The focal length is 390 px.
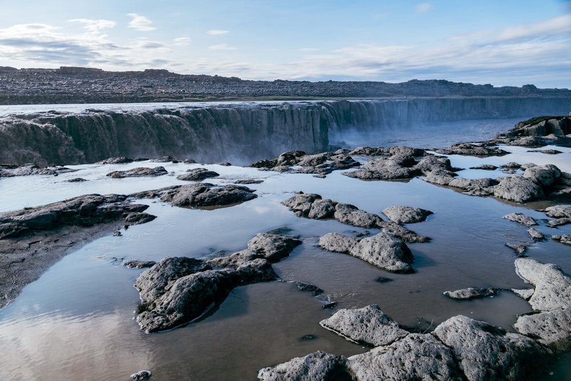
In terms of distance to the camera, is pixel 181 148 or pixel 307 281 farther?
pixel 181 148

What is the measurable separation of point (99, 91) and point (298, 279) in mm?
47670

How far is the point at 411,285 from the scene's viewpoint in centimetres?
697

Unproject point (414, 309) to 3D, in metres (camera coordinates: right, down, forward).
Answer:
(2.04, 1.88, 6.14)

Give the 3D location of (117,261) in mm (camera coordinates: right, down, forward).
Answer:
(-3517, 1486, 8148)

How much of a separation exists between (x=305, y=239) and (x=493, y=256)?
161 inches

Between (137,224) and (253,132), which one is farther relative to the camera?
(253,132)

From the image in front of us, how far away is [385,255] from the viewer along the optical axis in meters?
7.89

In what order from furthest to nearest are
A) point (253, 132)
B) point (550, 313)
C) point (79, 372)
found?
point (253, 132) → point (550, 313) → point (79, 372)

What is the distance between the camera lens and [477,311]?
611 cm

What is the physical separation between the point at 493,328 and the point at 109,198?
10896 mm

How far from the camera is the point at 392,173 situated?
1627 cm

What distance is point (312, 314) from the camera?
6055 millimetres

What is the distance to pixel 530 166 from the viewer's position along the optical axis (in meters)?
16.8

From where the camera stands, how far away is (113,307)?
249 inches

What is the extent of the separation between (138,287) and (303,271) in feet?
10.0

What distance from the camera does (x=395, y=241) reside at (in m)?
8.19

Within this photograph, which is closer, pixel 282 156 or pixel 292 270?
pixel 292 270

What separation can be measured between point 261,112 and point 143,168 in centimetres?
2074

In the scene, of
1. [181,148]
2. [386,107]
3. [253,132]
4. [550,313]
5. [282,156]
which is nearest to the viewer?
[550,313]

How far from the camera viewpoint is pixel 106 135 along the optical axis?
25.7m

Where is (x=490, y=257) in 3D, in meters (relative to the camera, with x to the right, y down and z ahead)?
(4.33, 1.41, 8.21)

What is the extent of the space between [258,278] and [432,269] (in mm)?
3421
